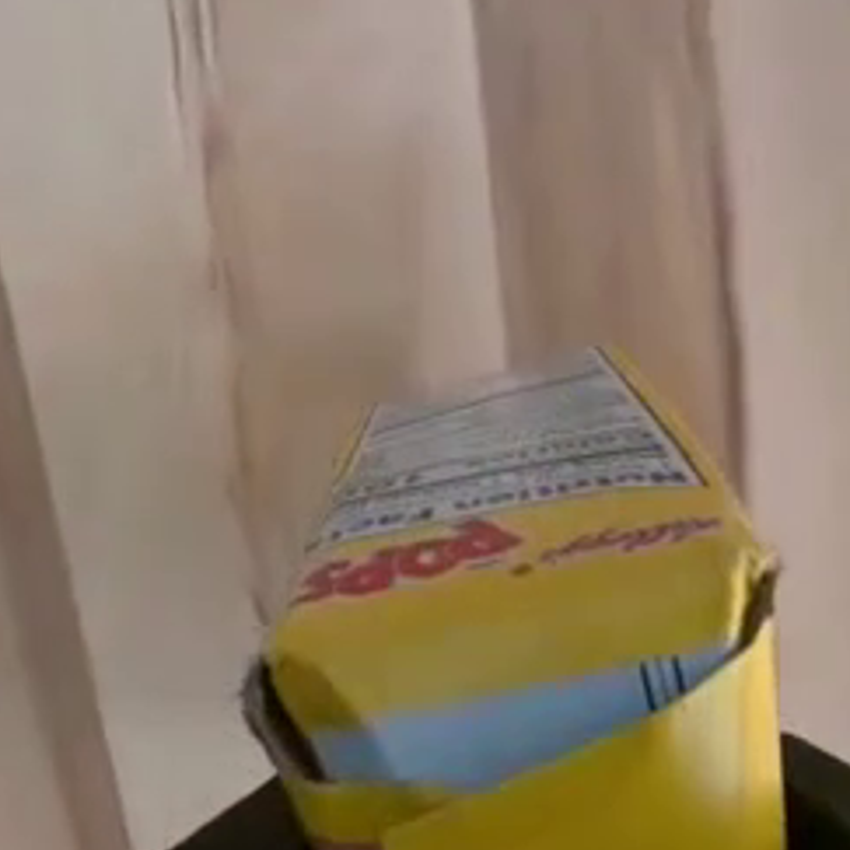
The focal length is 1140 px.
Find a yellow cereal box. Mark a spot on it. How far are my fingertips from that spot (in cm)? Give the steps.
Where the fingertips would meet: pixel (575, 779), depth ≈ 10.9 cm
Yellow cereal box: pixel (508, 683), depth ≈ 7.4 cm
Forward = object depth - fingertip depth = 7.4 - 10.9 = -3.5 cm
Right of the fingertips ≈ -0.8 cm
Down from the fingertips ≈ -1.2 cm
Distance = √(forward² + right² + down²) = √((-3.5)² + (-0.8)² + (-1.2)²) = 3.8 cm
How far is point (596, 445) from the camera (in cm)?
10.1
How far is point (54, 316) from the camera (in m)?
0.204
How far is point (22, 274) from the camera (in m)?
0.202
